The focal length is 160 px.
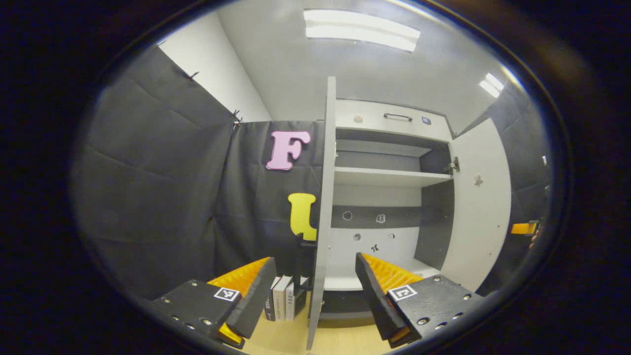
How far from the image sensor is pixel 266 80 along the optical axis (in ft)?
6.33

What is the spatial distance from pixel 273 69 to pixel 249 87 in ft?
1.66

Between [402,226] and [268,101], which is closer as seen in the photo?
[402,226]

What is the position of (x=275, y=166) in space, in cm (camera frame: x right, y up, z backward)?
(-26.1, 9.7, -104.8)

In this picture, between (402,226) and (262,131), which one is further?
(262,131)

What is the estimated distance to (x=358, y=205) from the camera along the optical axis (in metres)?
0.76

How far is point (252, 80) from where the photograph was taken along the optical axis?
6.286 ft

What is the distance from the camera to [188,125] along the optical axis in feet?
2.29

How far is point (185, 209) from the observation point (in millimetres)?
666

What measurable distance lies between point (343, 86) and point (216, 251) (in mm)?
2639

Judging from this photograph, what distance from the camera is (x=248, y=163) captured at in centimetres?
105.2

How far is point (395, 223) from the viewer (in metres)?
0.73

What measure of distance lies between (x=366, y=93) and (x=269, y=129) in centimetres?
174.1

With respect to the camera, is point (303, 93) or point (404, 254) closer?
point (404, 254)

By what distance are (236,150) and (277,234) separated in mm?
734

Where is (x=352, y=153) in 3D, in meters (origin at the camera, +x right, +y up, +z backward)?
(0.208, 0.161, -0.818)

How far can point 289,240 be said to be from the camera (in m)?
0.90

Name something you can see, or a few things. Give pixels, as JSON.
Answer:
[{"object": "shoe cabinet", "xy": [390, 177]}]
